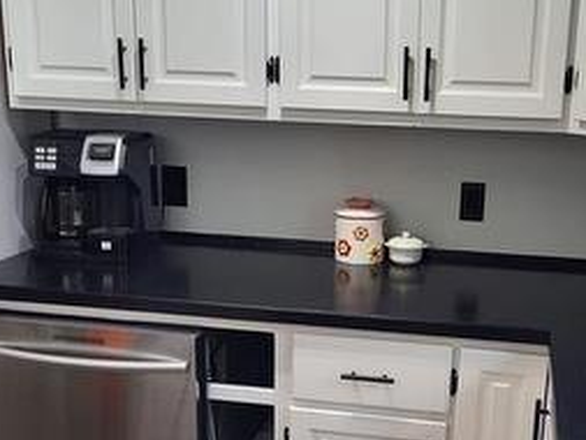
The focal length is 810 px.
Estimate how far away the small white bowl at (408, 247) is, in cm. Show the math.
Endpoints: (384, 245), (426, 245)
Actual span ≈ 11.5 cm
Span in the image = 426 - 384 = 42 px
Distance = focal length · actual span / span in the image = 810 · 11.5 / 42 = 221.8 cm
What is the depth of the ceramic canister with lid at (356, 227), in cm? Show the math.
Endpoints: (358, 196), (358, 266)
Actual span ≈ 19.3 cm
Span in the image = 266 - 196 = 70 px
Distance = focal length · actual span / span in the image = 810 · 19.3 / 70 = 223.3 cm
